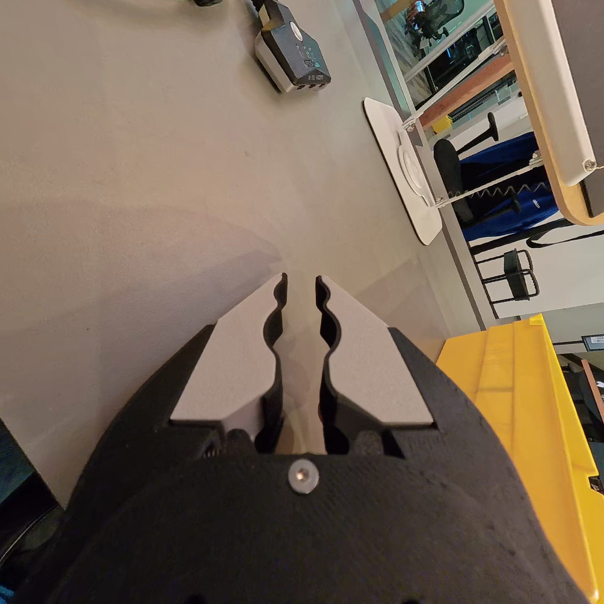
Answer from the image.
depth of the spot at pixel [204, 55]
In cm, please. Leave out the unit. 16.4
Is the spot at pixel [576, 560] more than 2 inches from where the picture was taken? Yep
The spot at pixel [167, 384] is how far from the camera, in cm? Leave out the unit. 7.2
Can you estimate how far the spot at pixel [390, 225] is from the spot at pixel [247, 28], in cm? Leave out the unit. 22.6
